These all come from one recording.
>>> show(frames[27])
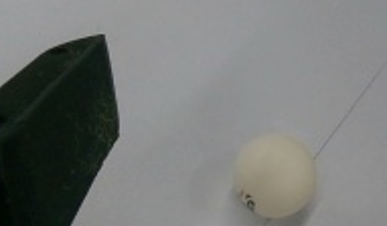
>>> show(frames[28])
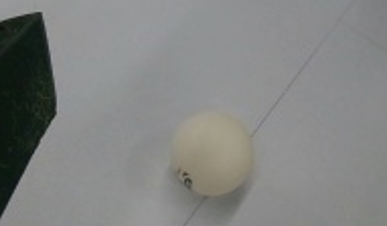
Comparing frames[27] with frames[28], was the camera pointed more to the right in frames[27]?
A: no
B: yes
A: no
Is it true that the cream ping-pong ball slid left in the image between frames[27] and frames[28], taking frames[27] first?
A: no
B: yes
B: yes
